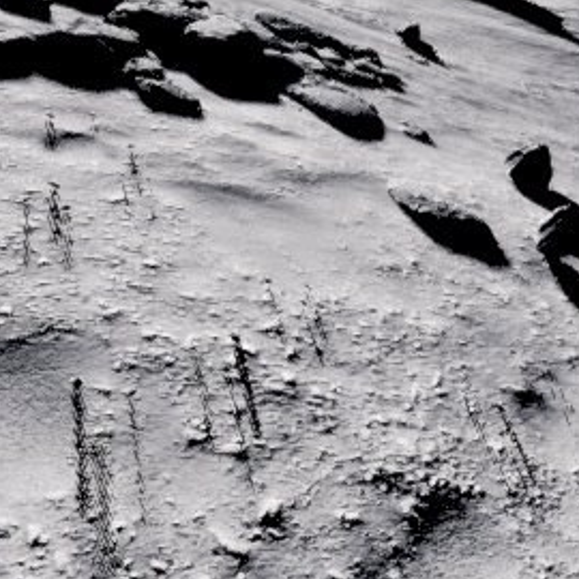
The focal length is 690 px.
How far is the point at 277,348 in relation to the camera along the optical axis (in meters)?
4.30

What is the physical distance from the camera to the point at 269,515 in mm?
3349

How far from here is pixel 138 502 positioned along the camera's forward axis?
125 inches

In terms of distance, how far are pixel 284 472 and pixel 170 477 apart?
0.56m

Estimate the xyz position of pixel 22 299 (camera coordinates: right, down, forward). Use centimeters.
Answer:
(-144, 1, 392)

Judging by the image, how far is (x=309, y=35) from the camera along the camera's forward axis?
40.4 ft

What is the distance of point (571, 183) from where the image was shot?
9816mm

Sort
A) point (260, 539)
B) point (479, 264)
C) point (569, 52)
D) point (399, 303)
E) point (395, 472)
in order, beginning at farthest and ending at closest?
point (569, 52), point (479, 264), point (399, 303), point (395, 472), point (260, 539)

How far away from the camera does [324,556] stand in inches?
129

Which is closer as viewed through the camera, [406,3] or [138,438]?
[138,438]

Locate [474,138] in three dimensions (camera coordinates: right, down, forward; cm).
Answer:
(294, -241, 1042)

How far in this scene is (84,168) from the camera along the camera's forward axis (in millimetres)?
5399

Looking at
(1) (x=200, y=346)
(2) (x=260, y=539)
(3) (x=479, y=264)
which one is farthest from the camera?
(3) (x=479, y=264)

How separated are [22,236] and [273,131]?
364cm

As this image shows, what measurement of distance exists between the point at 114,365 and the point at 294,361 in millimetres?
1061

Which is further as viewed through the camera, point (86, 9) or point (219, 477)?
point (86, 9)

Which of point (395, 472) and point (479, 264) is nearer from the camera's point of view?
point (395, 472)

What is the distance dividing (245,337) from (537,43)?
20.2m

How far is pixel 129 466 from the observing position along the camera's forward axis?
3.31 meters

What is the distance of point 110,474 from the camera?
3.24 meters

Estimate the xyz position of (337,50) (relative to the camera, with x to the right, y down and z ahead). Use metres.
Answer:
(0.92, -4.60, 12.48)

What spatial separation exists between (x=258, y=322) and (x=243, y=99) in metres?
4.50

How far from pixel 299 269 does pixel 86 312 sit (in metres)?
1.66
